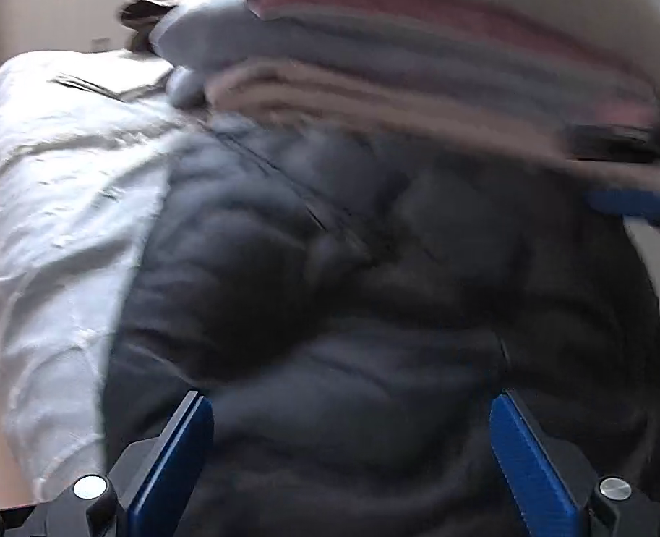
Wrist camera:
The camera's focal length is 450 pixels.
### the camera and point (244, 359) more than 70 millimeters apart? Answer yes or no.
yes

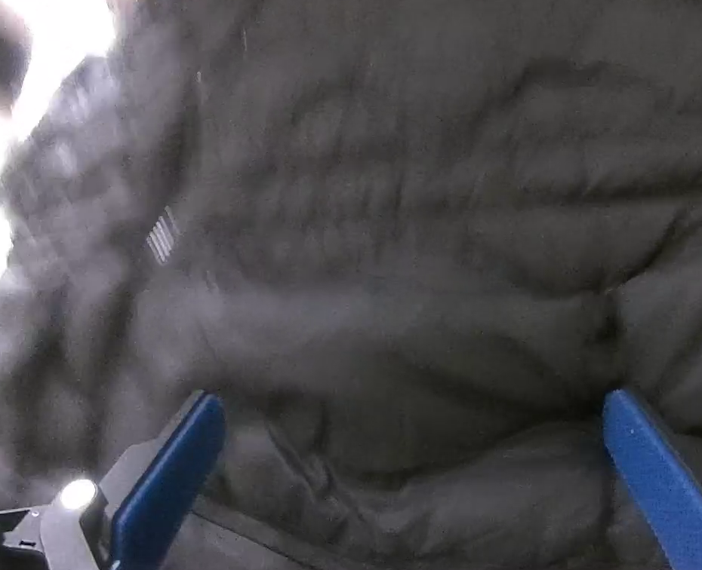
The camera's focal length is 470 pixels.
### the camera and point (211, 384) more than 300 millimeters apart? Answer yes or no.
no

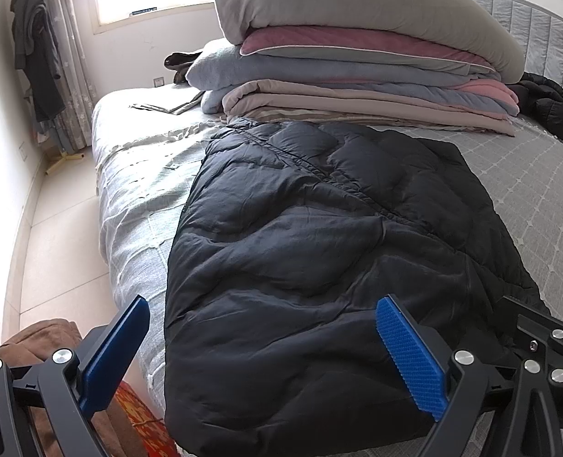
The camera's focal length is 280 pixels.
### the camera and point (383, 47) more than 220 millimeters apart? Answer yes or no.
yes

